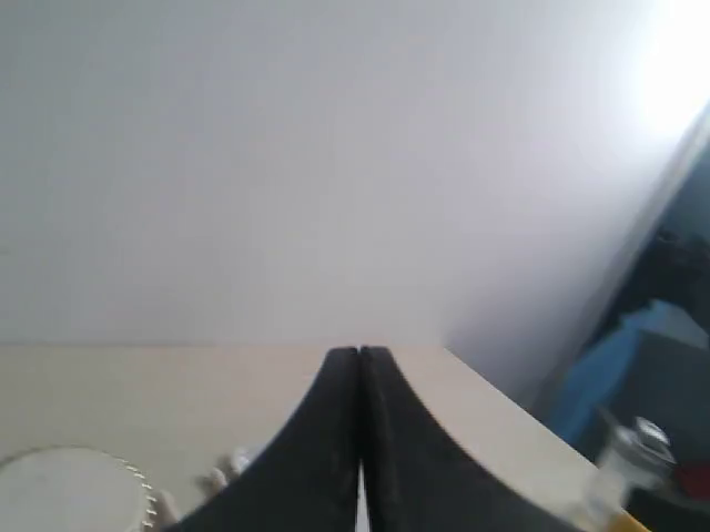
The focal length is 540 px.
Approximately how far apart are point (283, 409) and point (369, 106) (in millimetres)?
453

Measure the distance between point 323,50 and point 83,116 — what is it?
0.308 metres

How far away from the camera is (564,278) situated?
4.256 feet

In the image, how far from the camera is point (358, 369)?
4.02 inches

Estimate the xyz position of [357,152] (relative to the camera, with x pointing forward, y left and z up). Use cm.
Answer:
(82.8, -0.7, 13.4)

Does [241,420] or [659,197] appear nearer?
[241,420]

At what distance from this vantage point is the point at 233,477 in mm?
605

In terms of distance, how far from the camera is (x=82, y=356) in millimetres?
721

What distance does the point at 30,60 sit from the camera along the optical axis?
56.7 centimetres

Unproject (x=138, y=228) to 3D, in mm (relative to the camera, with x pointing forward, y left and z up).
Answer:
(700, 274, 15)

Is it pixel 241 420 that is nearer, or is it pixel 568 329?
pixel 241 420

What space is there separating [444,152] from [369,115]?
0.173m

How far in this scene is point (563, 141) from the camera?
1070 mm

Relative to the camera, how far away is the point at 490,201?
3.403 ft

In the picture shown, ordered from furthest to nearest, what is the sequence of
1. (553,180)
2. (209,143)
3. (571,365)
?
(571,365), (553,180), (209,143)

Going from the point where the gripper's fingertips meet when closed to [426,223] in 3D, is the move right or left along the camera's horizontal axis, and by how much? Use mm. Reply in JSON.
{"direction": "right", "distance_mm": 130}

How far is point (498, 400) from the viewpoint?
1.082 m

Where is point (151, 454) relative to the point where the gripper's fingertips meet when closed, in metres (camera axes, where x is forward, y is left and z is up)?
(0.477, 0.220, -0.201)

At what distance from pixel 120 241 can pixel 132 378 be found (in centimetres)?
18.0

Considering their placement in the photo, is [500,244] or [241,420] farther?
[500,244]

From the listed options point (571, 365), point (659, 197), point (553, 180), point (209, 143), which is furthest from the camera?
point (571, 365)

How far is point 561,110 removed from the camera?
1.030 m

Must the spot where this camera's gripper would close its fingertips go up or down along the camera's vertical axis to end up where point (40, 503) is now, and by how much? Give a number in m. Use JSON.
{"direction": "down", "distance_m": 0.141}

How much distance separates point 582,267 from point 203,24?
3.424ft

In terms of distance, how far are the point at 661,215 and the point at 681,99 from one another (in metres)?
0.305

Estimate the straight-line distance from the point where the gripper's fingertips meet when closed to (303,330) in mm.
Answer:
823

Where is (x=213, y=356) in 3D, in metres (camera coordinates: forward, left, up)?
(0.840, 0.214, -0.178)
